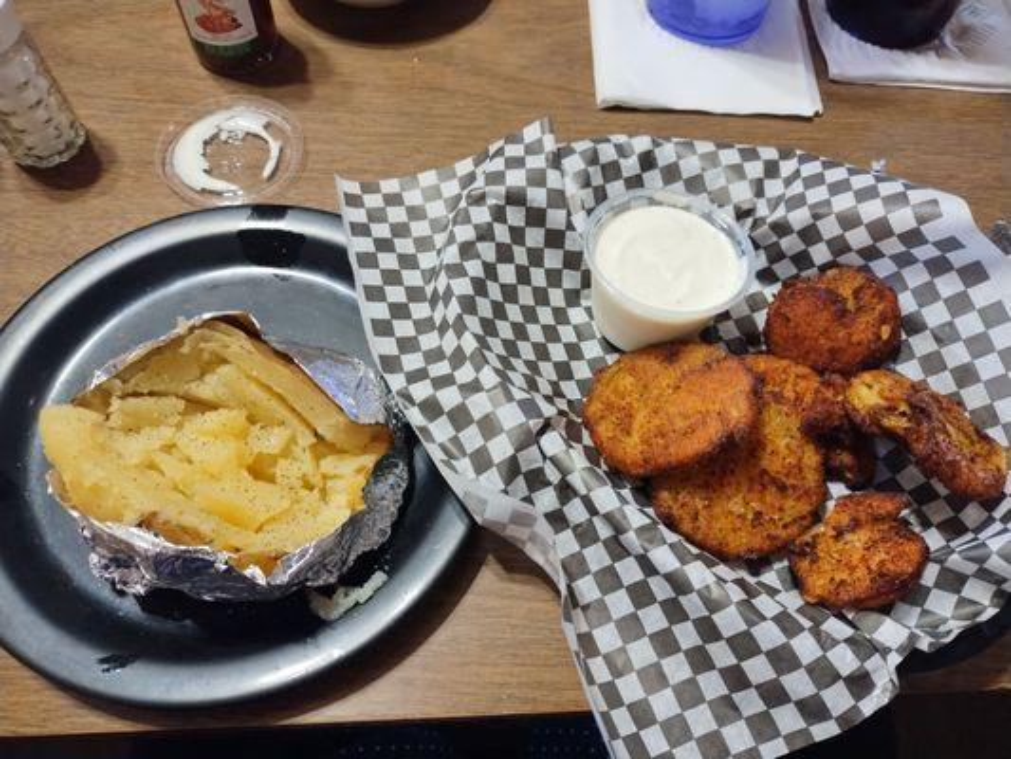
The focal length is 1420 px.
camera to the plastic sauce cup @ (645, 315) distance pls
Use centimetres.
57.1 cm
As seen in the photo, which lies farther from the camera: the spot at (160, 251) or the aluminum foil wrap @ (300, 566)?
The spot at (160, 251)
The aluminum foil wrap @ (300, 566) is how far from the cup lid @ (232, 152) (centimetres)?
24.3 cm
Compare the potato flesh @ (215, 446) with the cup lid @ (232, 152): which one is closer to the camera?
The potato flesh
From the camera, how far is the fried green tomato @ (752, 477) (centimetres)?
55.3 cm
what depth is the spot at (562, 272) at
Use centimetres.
61.7 cm
